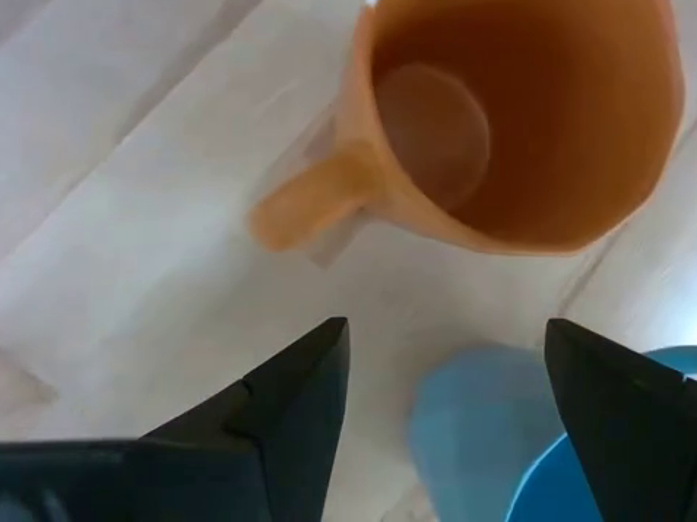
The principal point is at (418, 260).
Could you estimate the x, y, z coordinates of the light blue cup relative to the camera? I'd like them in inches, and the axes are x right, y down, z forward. (0.9, 2.2, 5.0)
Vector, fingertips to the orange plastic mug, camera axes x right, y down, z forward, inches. (1.4, -3.1, 1.6)
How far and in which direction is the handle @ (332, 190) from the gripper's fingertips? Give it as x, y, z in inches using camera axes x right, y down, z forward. (-1.2, -1.3, 0.1)
